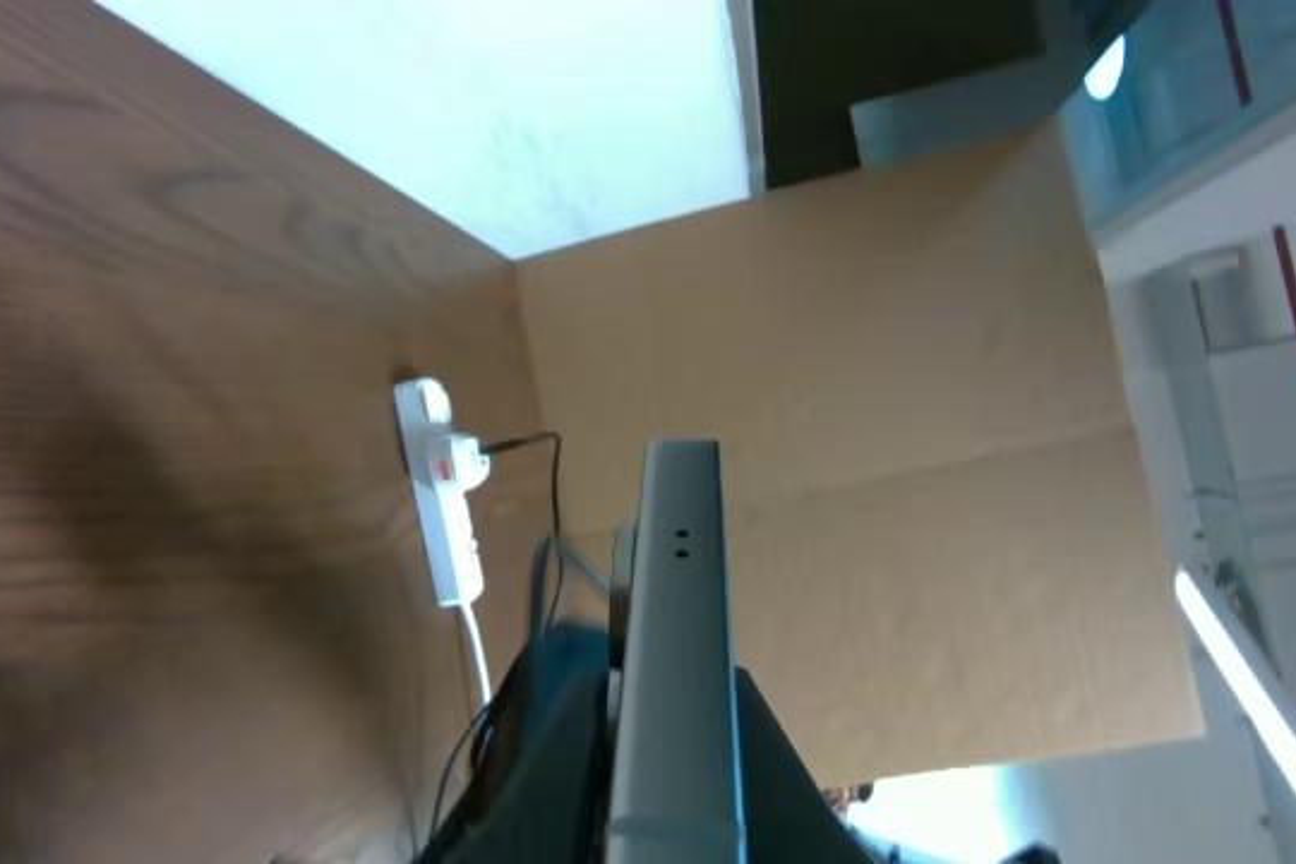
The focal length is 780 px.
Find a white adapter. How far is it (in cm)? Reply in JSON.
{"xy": [447, 459], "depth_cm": 69.7}
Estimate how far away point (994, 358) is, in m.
1.01
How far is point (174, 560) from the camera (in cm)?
42.2
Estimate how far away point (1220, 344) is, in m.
2.71
